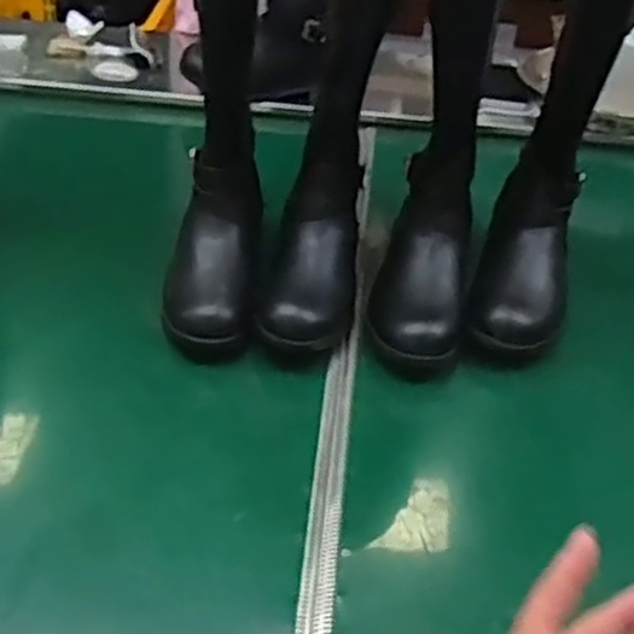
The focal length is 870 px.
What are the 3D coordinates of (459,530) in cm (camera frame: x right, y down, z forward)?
(10.3, 15.4, 62.2)

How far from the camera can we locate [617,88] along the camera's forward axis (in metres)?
1.170

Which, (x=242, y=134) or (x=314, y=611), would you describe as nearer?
(x=314, y=611)

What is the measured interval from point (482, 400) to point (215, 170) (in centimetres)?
30.6

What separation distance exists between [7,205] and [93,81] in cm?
20.8

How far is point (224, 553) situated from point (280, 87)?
75.8 cm

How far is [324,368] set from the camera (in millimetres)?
767

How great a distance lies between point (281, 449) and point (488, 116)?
704 mm

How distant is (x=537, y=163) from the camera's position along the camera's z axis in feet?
2.657

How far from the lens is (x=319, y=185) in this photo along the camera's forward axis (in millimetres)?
774

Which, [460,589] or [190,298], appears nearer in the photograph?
[460,589]

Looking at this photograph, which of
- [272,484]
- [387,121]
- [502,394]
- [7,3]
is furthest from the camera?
[7,3]

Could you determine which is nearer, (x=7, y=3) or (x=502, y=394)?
(x=502, y=394)

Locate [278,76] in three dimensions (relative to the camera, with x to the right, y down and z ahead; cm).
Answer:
(-5.2, -32.0, 117.7)

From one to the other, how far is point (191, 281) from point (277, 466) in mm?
215

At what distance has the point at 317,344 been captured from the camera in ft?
2.475

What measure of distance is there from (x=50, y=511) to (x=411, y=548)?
0.253 metres

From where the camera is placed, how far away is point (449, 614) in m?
0.581

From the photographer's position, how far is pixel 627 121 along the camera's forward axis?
3.701ft

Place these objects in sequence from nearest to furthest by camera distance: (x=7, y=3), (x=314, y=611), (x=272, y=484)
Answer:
(x=314, y=611)
(x=272, y=484)
(x=7, y=3)

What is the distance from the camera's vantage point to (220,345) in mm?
766

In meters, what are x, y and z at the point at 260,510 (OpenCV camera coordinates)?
(-0.041, 0.138, 0.615)

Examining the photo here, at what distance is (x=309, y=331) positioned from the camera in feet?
2.444
